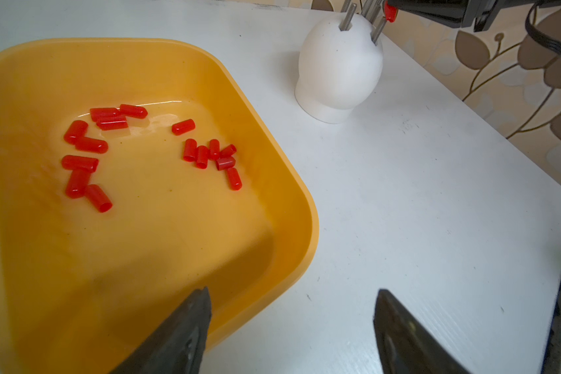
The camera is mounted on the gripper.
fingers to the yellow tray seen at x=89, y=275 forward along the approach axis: 5 cm
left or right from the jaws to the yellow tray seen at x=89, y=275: Left
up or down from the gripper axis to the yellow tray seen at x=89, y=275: Down
